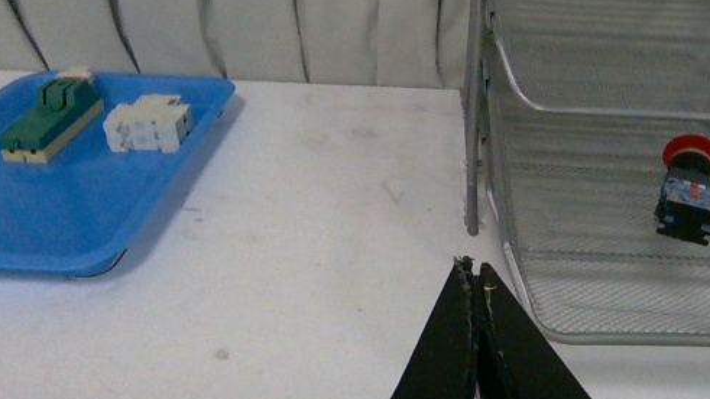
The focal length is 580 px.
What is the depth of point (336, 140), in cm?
62.6
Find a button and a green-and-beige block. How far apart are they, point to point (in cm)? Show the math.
Button: pixel (693, 191), depth ≈ 38.7 cm
Green-and-beige block: pixel (48, 114), depth ≈ 60.0 cm
Difference in the image plane ≈ 57.4 cm
Depth difference = 60.0 − 38.7 = 21.3 cm
Distance = √(difference in the image plane² + depth difference²) = √(57.4² + 21.3²) = 61.2 cm
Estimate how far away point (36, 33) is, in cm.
70.0
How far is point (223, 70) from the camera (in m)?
0.738
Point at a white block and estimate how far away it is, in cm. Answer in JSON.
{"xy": [148, 125], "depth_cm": 58.2}
